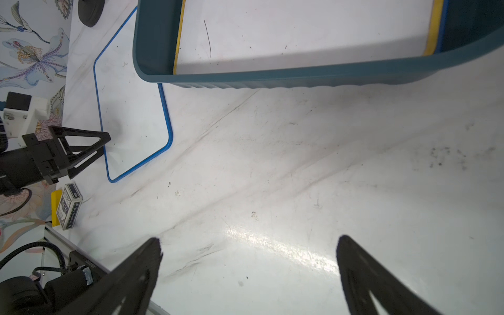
[request] What's the left-right and up-down distance between where the gripper is pointing and the blue-rimmed whiteboard at x=132, y=102? In millimetres, please.
[reply] left 242; up 10
[request] Quick check: fingertips to the blue-rimmed whiteboard at x=132, y=102, along the approach axis, how far? In millimetres, please.
[reply] 308
